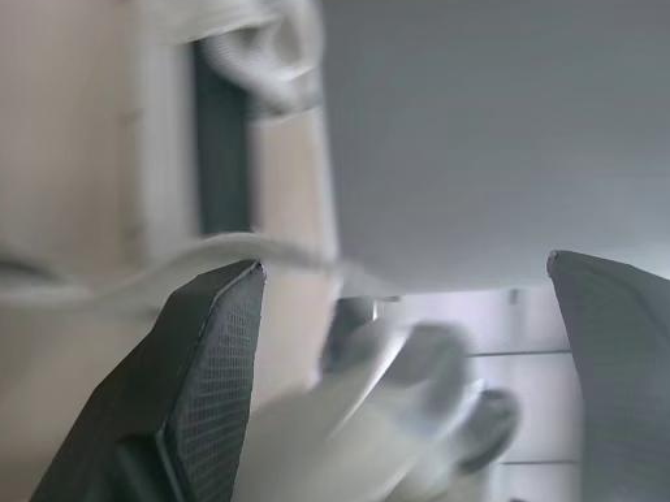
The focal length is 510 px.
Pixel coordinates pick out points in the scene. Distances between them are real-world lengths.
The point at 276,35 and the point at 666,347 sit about 236 millimeters from each other.
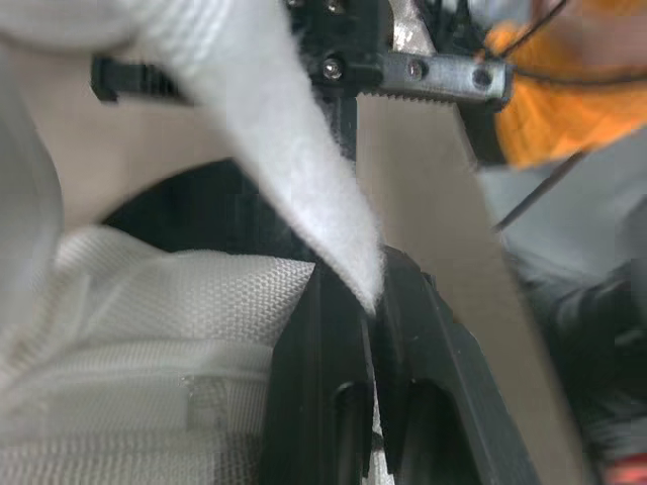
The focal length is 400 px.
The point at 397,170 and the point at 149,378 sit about 162 millimeters from each other.
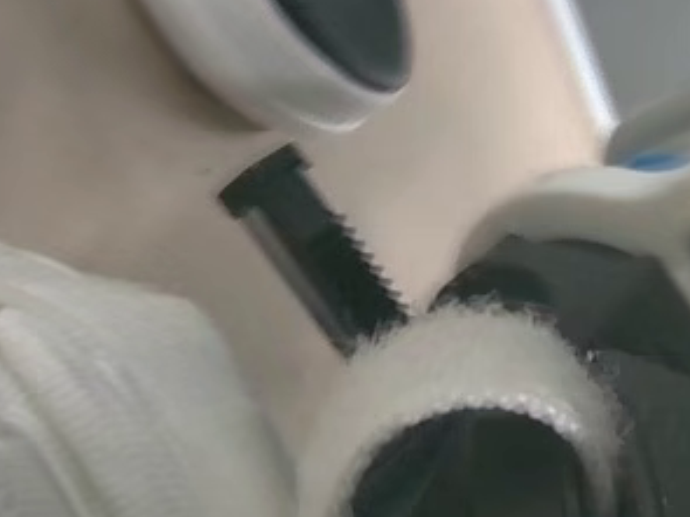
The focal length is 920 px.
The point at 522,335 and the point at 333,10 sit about 141 millimeters from each other.
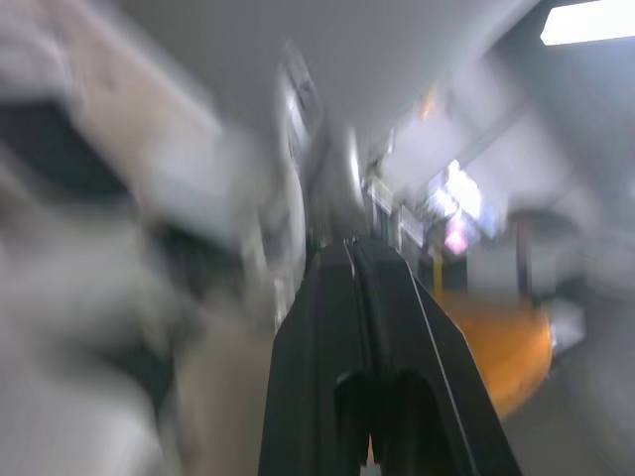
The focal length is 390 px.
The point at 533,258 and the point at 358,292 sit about 292 millimeters from each other.
